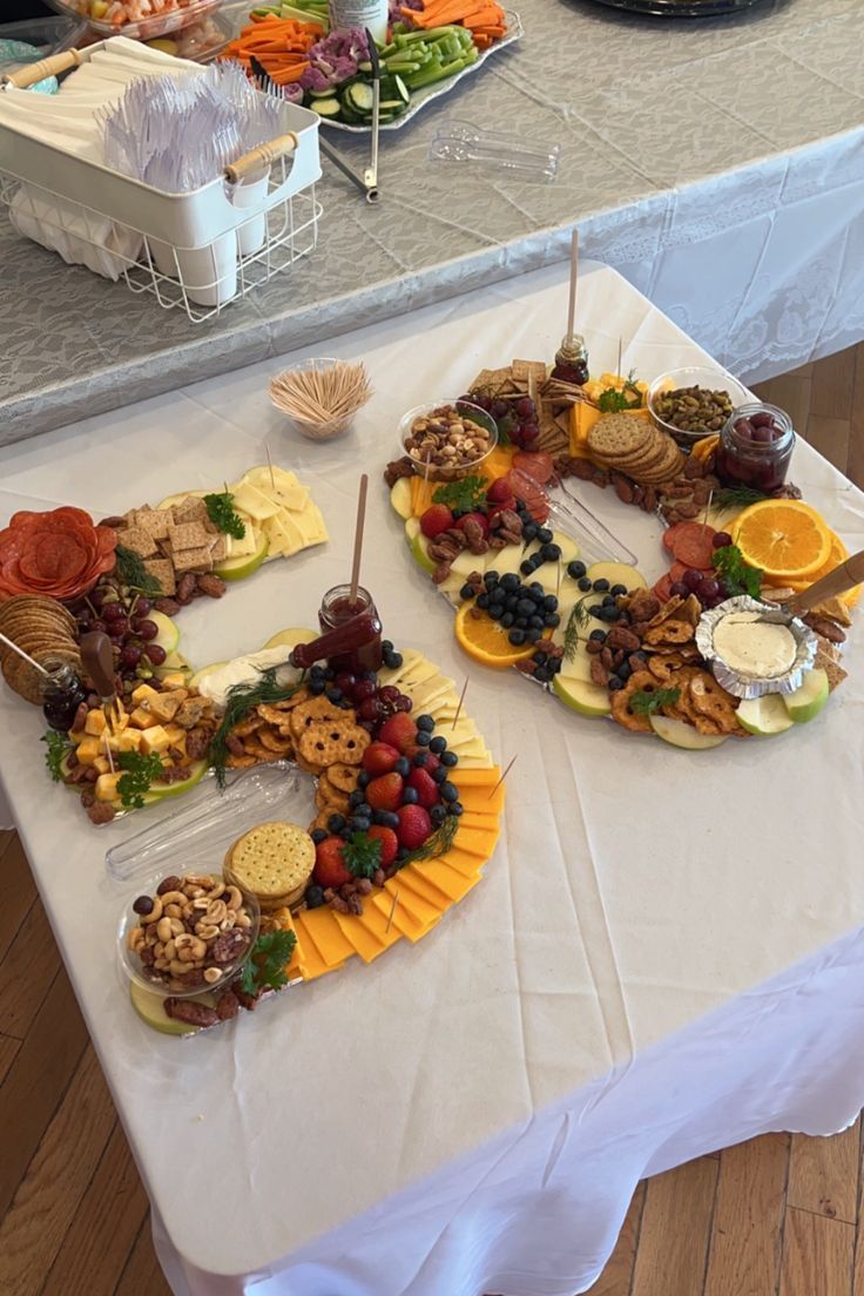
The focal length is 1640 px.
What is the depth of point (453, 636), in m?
1.238
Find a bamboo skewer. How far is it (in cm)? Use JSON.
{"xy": [359, 539], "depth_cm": 114.0}
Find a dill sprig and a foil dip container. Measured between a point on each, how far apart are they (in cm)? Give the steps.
Dill sprig: pixel (241, 709), depth ≈ 115.2 cm
Foil dip container: pixel (756, 681), depth ≈ 115.1 cm
Offset in the image plane ≈ 36.3 cm
Depth offset = 115.2 − 115.1 = 0.1 cm
Straight-line distance = √(offset in the image plane² + depth offset²) = √(36.3² + 0.1²) = 36.3 cm
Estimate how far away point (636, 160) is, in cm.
159.7
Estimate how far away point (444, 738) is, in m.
1.140
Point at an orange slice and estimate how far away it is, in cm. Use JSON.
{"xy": [783, 538], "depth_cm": 124.8}
